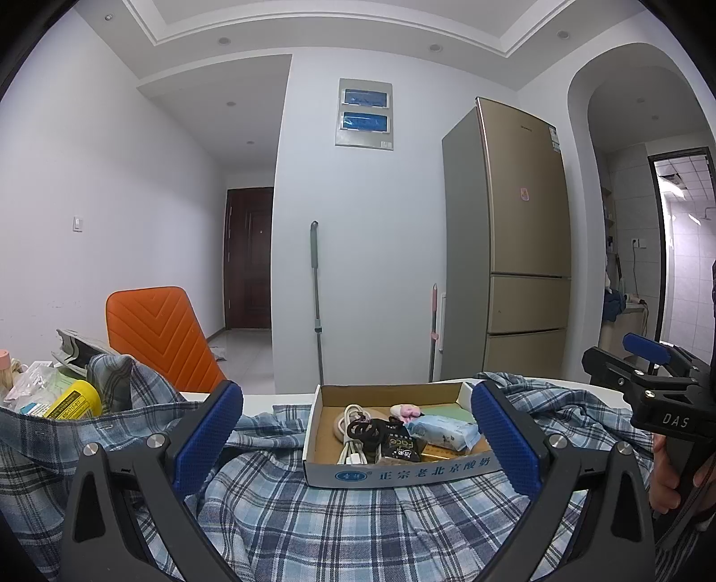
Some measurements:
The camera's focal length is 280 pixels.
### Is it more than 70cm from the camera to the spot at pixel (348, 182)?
yes

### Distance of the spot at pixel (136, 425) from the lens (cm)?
Looks like 18cm.

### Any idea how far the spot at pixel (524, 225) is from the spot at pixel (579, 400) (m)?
Best guess: 0.91m.

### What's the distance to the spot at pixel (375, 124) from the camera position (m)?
It's 1.34m away.

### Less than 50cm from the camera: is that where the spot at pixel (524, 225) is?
no

